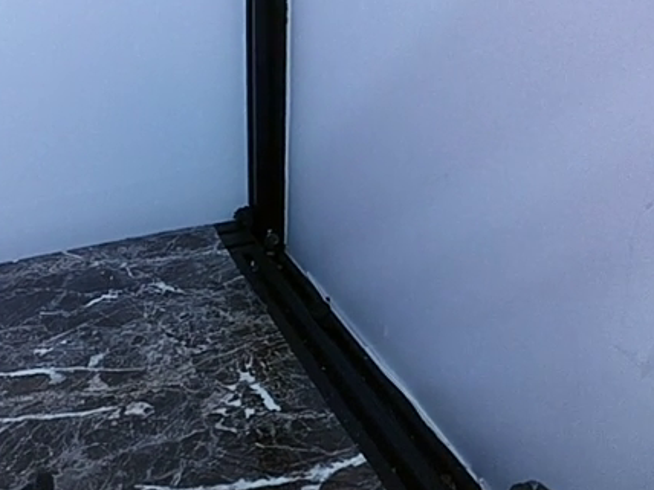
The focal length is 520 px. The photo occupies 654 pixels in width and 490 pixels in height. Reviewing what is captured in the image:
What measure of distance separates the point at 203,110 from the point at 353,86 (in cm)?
17.7

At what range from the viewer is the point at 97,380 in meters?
0.294

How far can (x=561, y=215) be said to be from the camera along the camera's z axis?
0.219m

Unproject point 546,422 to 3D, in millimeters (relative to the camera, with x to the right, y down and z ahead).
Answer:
(112, 88, 240)

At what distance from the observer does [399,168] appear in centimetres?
32.9

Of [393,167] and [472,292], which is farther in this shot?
[393,167]

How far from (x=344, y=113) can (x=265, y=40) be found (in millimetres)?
125

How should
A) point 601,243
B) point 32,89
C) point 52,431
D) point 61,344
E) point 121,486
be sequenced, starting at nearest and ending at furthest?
point 601,243 → point 121,486 → point 52,431 → point 61,344 → point 32,89

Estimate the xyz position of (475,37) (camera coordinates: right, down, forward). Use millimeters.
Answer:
(77, -104, 244)

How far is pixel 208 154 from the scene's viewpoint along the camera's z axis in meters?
0.495

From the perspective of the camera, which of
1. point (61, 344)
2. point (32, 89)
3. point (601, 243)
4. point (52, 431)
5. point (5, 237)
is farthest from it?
point (5, 237)

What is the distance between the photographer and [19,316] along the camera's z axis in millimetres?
342

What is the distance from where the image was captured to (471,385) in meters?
0.293

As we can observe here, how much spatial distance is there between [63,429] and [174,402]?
0.068m

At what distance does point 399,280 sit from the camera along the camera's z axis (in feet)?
1.142

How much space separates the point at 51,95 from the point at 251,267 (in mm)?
234

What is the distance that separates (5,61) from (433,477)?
1.454 feet

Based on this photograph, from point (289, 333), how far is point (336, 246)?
9.7 cm

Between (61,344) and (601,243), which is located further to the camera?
(61,344)

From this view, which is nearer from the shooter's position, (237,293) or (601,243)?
(601,243)

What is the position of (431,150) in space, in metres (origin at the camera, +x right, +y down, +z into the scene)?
(0.061, -0.054, 0.296)

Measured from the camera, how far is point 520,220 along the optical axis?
0.796 feet

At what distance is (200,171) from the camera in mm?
498
